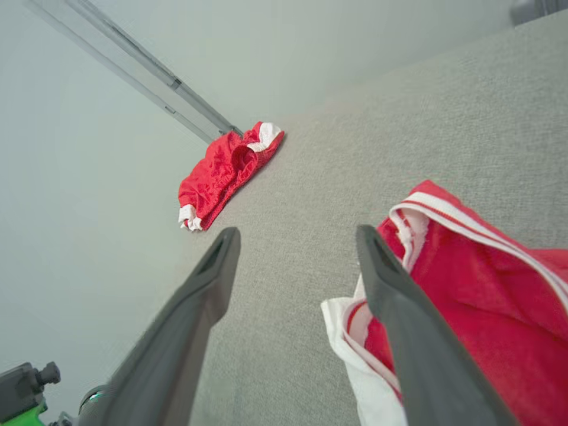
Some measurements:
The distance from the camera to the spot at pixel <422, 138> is 28 cm.
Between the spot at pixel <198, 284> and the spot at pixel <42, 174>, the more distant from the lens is the spot at pixel <42, 174>.
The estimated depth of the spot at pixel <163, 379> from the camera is 6 cm.
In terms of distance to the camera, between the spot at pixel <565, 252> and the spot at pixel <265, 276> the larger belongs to the spot at pixel <265, 276>.
